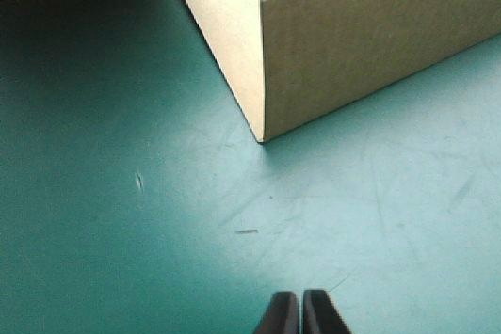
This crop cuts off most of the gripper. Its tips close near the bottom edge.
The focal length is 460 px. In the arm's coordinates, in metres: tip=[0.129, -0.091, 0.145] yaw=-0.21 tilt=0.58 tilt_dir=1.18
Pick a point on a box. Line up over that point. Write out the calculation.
Box: pixel (296, 58)
Spot straight below the gripper: (282, 315)
Offset right in the picture ≈ 0.002 m
Offset up in the picture ≈ 0.083 m
Picture right, in the arm's axes = (cos(yaw), sin(yaw)) = (cos(-0.21), sin(-0.21)) = (0.978, -0.208)
Picture up, in the arm's axes = (-sin(yaw), cos(yaw)) = (0.208, 0.978)
Move = offset right × picture right + offset up × picture up = 0.002 × (0.978, -0.208) + 0.083 × (0.208, 0.978) = (0.019, 0.081) m
Target = tip + move = (0.129, -0.091) + (0.019, 0.081) = (0.148, -0.010) m
Length of the move = √(0.019² + 0.081²) = 0.083 m
Lined up to begin with (within 0.02 m)? 0.083 ≥ 0.02, so no
